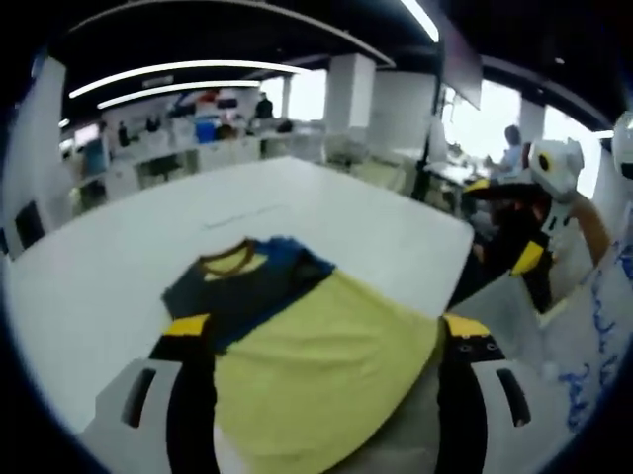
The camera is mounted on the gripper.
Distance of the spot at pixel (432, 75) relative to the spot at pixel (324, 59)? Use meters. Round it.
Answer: about 2.53 m
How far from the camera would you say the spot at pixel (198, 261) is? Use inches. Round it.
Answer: about 15 in
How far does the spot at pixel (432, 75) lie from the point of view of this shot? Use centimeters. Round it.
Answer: about 326 cm
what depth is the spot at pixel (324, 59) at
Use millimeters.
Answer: about 3779 mm
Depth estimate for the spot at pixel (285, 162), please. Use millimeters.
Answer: about 1200 mm
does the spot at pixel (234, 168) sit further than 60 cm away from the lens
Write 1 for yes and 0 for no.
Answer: 1
